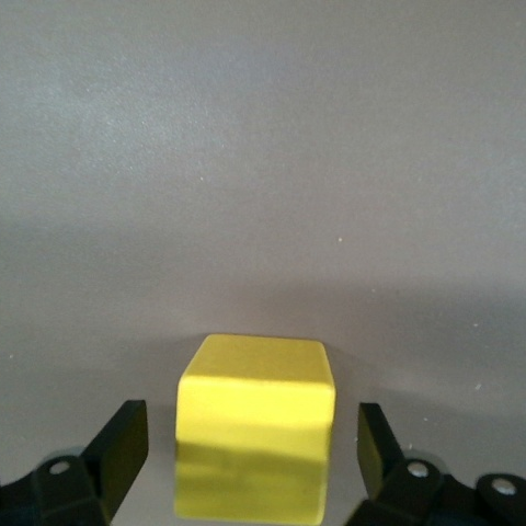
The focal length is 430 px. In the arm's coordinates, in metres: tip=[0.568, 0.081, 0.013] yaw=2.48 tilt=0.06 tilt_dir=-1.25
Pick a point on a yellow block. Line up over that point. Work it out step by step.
Yellow block: at (253, 438)
Where the gripper would land: (256, 419)
Gap right in the image ~ 0.002 m
Gap up in the image ~ 0.004 m
Image right, in the arm's axes = (cos(yaw), sin(yaw)) = (cos(2.48), sin(2.48)) = (-0.789, 0.614)
Image up, in the arm's axes = (-sin(yaw), cos(yaw)) = (-0.614, -0.789)
Move = gap right * image right + gap up * image up = 0.002 * (-0.789, 0.614) + 0.004 * (-0.614, -0.789) = (-0.004, -0.002) m
Goal = tip + move = (0.568, 0.081) + (-0.004, -0.002) = (0.564, 0.079) m
Distance to move = sqrt((-0.004)**2 + (-0.002)**2) = 0.004 m
Already lined up (within 0.02 m)? 0.004 < 0.02, so yes
